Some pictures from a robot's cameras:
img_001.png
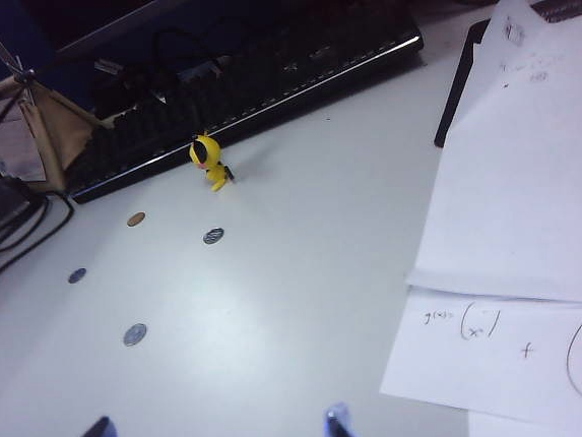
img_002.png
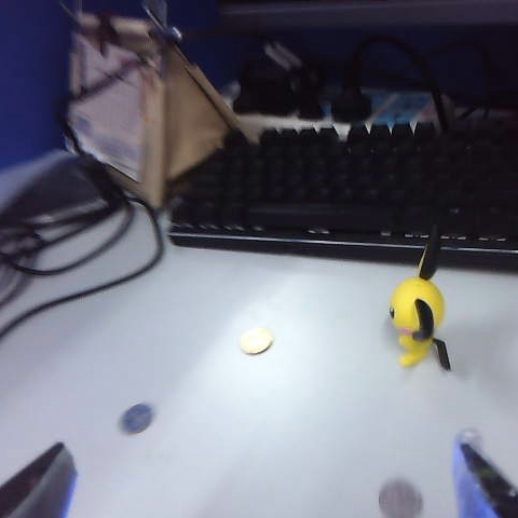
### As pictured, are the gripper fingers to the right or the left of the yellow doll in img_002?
left

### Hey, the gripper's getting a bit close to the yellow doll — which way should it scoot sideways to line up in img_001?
left

